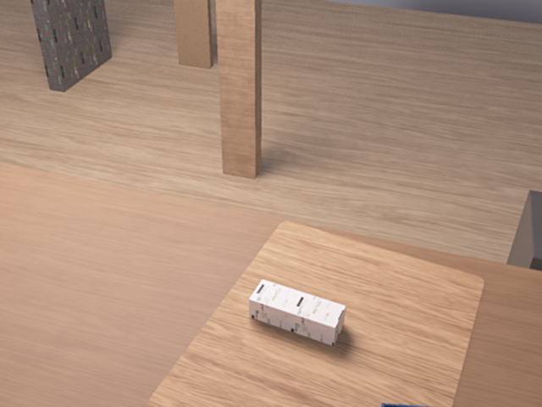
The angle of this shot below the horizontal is 36 degrees.
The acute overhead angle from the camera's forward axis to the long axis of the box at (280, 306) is 66 degrees.
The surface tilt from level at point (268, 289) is 0 degrees.
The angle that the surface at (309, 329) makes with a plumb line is 0 degrees.
